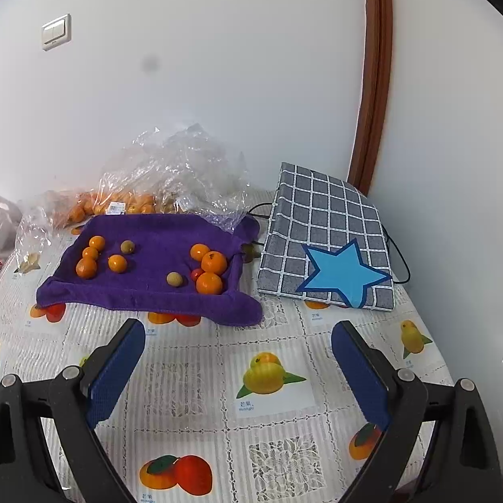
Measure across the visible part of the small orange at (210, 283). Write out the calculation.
Real size ≈ 4.1 cm
Opposite edges: (195, 283), (222, 283)
Apparent size = 222 - 195 = 27 px
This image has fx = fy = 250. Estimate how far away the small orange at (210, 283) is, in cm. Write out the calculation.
Depth = focal length × real size / apparent size = 250 × 4.1 / 27 = 38.0 cm
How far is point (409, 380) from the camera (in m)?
0.061
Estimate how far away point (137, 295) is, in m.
0.340
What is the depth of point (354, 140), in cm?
59.2
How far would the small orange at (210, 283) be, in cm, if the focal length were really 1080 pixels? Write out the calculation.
Depth = focal length × real size / apparent size = 1080 × 4.1 / 27 = 164.0 cm
